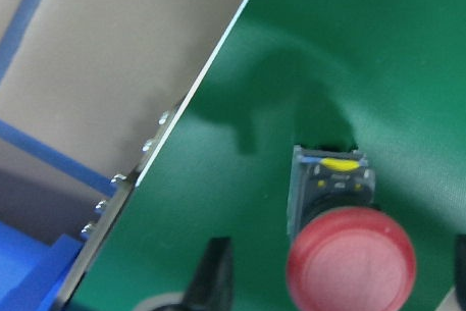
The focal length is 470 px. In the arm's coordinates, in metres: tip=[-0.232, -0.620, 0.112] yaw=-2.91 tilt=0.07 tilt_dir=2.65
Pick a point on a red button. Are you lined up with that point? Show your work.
Red button: pixel (350, 268)
Going straight down, the gripper lands at: (341, 257)
Gap right in the picture ~ 0.001 m
Gap up in the picture ~ 0.004 m
Picture right, in the arm's axes = (cos(yaw), sin(yaw)) = (cos(-2.91), sin(-2.91)) = (-0.973, -0.230)
Picture up, in the arm's axes = (-sin(yaw), cos(yaw)) = (0.230, -0.973)
Move = gap right * picture right + gap up * picture up = 0.001 * (-0.973, -0.230) + 0.004 * (0.230, -0.973) = (0.000, -0.004) m
Goal = tip + move = (-0.232, -0.620) + (0.000, -0.004) = (-0.232, -0.624) m
Length of the move = sqrt(0.000**2 + (-0.004)**2) = 0.004 m
Lined up (within 0.02 m)? 0.004 < 0.02, so yes
